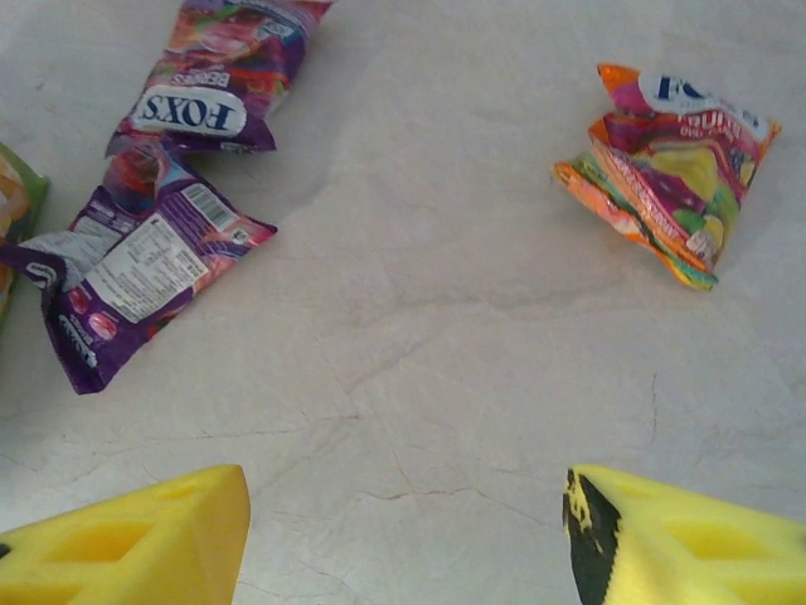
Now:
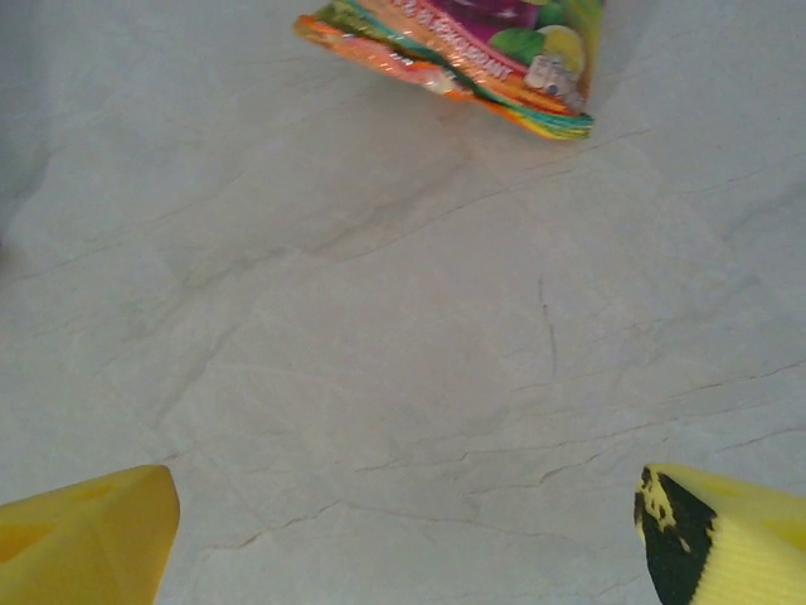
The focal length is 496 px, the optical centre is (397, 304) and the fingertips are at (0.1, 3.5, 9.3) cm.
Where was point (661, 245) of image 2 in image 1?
[746, 378]
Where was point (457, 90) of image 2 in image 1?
[639, 235]
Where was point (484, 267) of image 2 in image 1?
[617, 355]
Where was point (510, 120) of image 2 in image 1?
[665, 264]
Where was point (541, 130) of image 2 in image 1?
[682, 276]
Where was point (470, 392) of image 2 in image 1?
[588, 438]
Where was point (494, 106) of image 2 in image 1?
[659, 252]
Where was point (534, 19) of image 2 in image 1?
[702, 209]
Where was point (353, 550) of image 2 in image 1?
[473, 527]
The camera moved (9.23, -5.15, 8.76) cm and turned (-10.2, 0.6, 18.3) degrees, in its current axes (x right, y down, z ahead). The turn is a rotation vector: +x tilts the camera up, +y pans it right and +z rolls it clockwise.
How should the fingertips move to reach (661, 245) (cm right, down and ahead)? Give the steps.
Same point in image 1: (746, 378)
Lens distortion: small
With the camera's turn undone = (746, 378) rotated by (10.2, -0.6, -18.3) degrees = (733, 178)
Disparity in x = 733 - 661 = 72 px
Pixels from centre = 733 - 397 = 336 px
Depth = (focal length * move right - pixels from centre * move ahead) / disparity = (496 * 9.23 - 336 * 8.76) / 72 = (4578.08 - 2943.36) / 72 = 1634.72 / 72 = 22.7 cm
Right of the camera: about 12.2 cm
Down from the camera: about -2.7 cm
From the fingertips = (right, down, depth) - fingertips = (12.2, -2.7, 22.7) - (0.1, 3.5, 9.3) = (12.1, -6.2, 13.4) cm
Would closing now pinch that exact spot? no
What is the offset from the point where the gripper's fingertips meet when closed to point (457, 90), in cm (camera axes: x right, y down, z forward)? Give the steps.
Same point in image 1: (639, 235)
Lens distortion: small
With the camera's turn undone = (639, 235) rotated by (10.2, -0.6, -18.3) degrees = (596, 67)
Disparity in x = 596 - 457 = 139 px
Pixels from centre = 596 - 397 = 199 px
Depth = (focal length * move right - pixels from centre * move ahead) / disparity = (496 * 9.23 - 199 * 8.76) / 139 = (4578.08 - 1743.24) / 139 = 2834.84 / 139 = 20.4 cm
Right of the camera = (x - centre x) * depth / focal length = (457 - 397) * 20.4 / 496 = 2.5 cm
Down from the camera = (y - centre y) * depth / focal length = (90 - 304) * 20.4 / 496 = -8.8 cm
From the fingertips = (right, down, depth) - fingertips = (2.5, -8.8, 20.4) - (0.1, 3.5, 9.3) = (2.4, -12.3, 11.1) cm
Would closing now pinch that exact spot? no
